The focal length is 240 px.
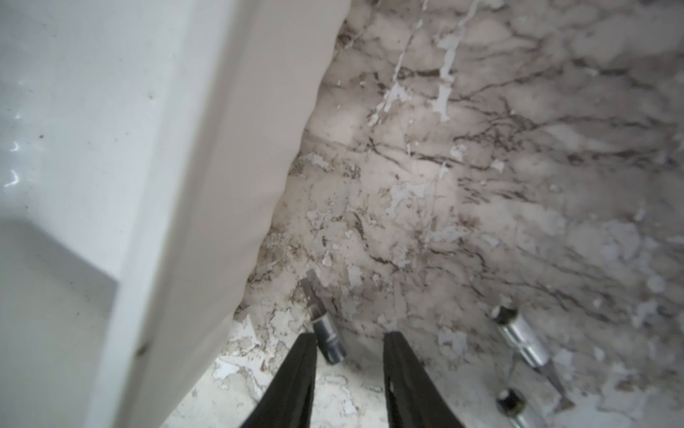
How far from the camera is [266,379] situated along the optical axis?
0.113 m

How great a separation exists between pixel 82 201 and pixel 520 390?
0.685 feet

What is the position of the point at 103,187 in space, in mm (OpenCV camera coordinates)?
(-114, -11, 113)

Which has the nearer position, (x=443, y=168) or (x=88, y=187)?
(x=443, y=168)

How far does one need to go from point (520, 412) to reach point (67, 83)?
229 millimetres

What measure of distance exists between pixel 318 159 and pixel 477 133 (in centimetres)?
5.8

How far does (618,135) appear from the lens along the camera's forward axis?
7.6 cm

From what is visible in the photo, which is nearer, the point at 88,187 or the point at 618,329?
the point at 618,329

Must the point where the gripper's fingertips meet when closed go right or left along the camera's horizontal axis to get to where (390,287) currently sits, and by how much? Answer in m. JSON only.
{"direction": "right", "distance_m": 0.018}

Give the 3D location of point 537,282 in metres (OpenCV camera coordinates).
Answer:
(0.069, 0.023, 0.086)

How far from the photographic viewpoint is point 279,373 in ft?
0.239

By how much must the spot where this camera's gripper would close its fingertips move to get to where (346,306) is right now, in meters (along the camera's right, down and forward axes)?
(0.001, -0.014, 0.005)

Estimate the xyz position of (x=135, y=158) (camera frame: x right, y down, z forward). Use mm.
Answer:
(-94, -23, 108)

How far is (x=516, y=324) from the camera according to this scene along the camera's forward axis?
0.082 metres

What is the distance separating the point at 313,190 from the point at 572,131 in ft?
0.297

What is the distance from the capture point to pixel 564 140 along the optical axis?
0.258ft

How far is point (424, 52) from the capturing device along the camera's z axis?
0.082m

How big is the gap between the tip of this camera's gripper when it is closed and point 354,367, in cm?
1.4

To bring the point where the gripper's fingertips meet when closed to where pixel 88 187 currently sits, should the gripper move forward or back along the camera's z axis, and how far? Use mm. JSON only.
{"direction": "forward", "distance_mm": 20}

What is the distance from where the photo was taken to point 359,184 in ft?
0.307

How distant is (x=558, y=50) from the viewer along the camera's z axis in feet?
0.249

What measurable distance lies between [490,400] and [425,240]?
0.064 metres

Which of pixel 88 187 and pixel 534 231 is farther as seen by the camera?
pixel 88 187

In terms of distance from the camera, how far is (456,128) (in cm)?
8.4

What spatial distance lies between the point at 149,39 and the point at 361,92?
9.2 cm
